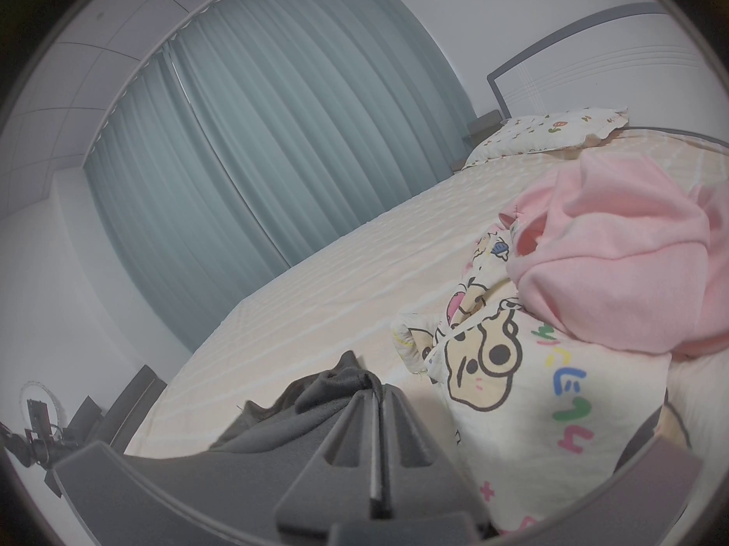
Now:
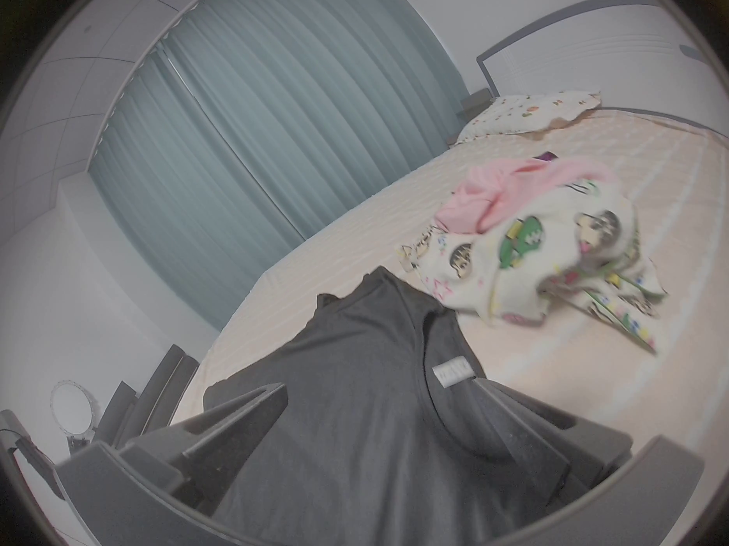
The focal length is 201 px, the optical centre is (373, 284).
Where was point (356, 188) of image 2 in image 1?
[350, 213]
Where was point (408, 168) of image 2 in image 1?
[409, 193]
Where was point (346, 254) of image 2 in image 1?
[320, 301]
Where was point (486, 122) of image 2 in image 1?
[501, 142]
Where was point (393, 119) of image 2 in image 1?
[395, 140]
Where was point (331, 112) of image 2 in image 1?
[329, 128]
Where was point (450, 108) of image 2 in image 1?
[456, 132]
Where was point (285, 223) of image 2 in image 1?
[270, 247]
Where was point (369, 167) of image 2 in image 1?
[366, 191]
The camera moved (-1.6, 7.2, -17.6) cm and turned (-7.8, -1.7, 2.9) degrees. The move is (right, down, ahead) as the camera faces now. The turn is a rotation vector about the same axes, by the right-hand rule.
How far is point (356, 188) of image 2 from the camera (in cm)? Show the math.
Same point in image 1: (350, 213)
Lens distortion: small
Without the rotation = (350, 213) rotated by (7.8, 1.7, -2.9) degrees = (350, 182)
Shift in x = 350 - 356 = -6 px, too small to triangulate
Depth by eye ≈ 140.5 cm
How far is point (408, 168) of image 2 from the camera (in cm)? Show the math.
Same point in image 1: (409, 193)
Lens distortion: too large to triangulate
Depth by eye ≈ 135.5 cm
